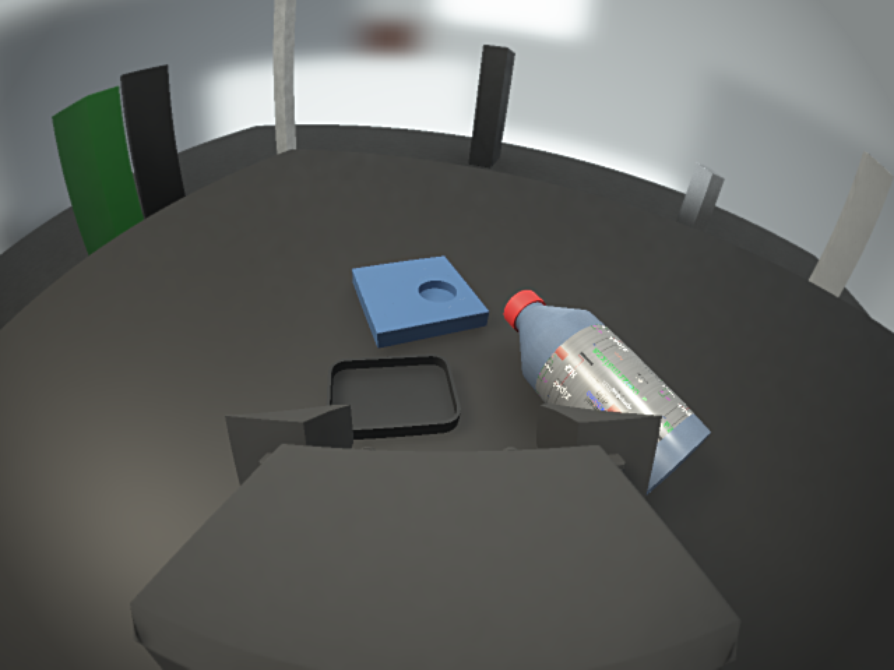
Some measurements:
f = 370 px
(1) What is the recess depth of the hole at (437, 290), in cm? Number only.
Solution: 0.8
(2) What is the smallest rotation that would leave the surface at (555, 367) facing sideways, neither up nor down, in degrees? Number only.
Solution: 25
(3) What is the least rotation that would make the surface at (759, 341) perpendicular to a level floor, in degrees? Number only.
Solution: 90
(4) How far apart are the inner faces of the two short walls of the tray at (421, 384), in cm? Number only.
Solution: 7.8
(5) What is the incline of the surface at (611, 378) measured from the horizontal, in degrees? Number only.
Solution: 29
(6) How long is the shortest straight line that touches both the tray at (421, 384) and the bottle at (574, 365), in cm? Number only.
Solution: 4.5
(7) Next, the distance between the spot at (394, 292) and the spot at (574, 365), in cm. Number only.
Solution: 16.3
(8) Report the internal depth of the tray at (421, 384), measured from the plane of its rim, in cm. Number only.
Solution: 0.8
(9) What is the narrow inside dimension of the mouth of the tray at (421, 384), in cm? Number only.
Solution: 5.5
